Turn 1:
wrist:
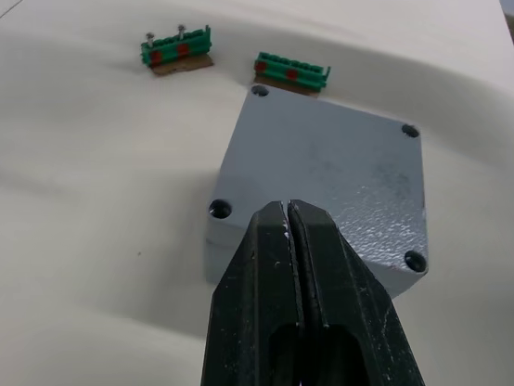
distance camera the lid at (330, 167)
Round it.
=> 0.14 meters
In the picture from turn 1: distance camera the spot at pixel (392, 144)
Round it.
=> 0.15 meters
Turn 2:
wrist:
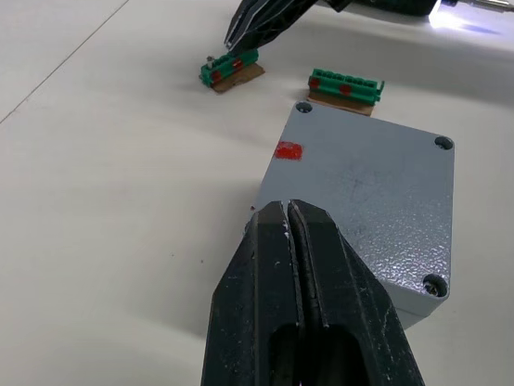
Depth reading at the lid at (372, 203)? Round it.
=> 0.14 meters
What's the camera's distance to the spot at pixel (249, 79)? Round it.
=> 0.25 meters
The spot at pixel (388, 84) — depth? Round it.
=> 0.25 meters
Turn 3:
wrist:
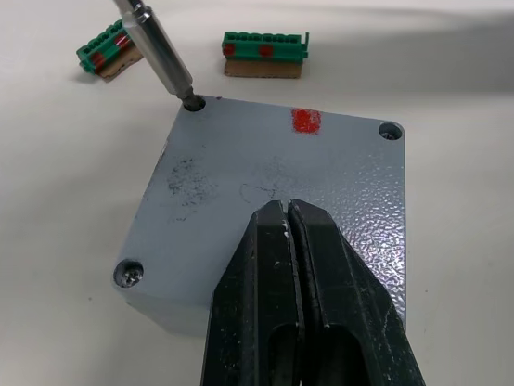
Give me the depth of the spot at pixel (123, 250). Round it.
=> 0.10 meters
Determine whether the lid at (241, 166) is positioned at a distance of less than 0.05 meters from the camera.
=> no
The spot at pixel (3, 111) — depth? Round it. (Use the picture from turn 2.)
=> 0.23 meters
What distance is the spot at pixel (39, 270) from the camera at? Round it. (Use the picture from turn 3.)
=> 0.14 meters
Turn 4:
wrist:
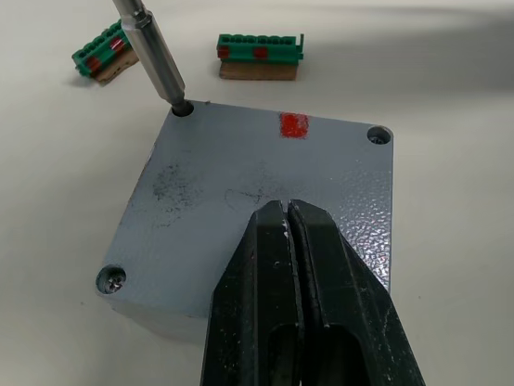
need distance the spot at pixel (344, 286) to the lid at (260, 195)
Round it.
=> 0.05 meters
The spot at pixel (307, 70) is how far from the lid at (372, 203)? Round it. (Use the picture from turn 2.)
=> 0.15 meters
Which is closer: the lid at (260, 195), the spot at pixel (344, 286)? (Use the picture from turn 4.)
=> the spot at pixel (344, 286)
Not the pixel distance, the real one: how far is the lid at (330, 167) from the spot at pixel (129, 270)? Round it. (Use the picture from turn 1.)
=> 0.09 meters
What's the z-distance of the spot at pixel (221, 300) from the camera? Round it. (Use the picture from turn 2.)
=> 0.06 meters
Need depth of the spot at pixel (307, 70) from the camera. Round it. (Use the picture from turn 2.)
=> 0.25 meters
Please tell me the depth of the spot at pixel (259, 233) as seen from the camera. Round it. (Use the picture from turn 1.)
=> 0.07 meters
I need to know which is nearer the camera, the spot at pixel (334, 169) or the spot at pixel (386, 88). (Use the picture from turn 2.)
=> the spot at pixel (334, 169)
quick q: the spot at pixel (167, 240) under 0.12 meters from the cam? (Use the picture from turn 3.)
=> yes
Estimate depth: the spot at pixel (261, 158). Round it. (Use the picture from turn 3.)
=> 0.11 meters
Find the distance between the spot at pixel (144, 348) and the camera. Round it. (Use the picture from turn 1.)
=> 0.13 meters
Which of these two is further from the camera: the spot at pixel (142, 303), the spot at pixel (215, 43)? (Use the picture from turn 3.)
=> the spot at pixel (215, 43)
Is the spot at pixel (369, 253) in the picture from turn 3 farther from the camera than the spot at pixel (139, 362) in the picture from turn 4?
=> no
